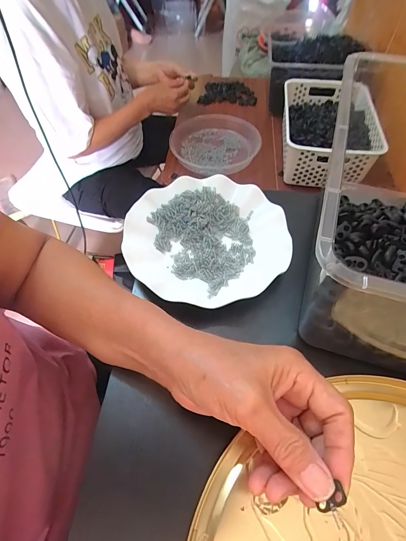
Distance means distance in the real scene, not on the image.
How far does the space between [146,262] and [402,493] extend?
292 mm

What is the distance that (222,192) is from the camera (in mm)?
380

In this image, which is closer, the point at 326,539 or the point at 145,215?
the point at 326,539

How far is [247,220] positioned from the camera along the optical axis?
0.368 metres

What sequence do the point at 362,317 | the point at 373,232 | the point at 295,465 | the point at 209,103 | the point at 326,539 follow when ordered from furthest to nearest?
the point at 209,103, the point at 373,232, the point at 362,317, the point at 326,539, the point at 295,465

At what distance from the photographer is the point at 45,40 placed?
61.3 cm

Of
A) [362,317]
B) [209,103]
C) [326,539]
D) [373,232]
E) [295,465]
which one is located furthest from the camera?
[209,103]

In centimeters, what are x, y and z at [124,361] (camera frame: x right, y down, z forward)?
(-6.6, 7.6, 24.8)

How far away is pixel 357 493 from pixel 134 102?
0.926 m

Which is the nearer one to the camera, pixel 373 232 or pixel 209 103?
pixel 373 232

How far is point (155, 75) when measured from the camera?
0.902 m

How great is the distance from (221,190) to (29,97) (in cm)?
58.9

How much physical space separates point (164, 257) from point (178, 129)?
0.722 metres

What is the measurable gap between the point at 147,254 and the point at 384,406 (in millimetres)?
267

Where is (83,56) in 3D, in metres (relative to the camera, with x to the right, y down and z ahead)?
(-0.285, -0.510, 0.708)

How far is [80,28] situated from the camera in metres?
0.686

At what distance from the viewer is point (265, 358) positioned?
195mm

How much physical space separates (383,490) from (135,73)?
44.25 inches

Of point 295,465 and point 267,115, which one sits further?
point 267,115

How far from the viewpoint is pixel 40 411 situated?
281 mm

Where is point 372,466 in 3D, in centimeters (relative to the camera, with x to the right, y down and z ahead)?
(13.0, 15.0, 22.8)

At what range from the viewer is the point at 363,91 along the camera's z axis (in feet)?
2.320

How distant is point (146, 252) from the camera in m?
0.334
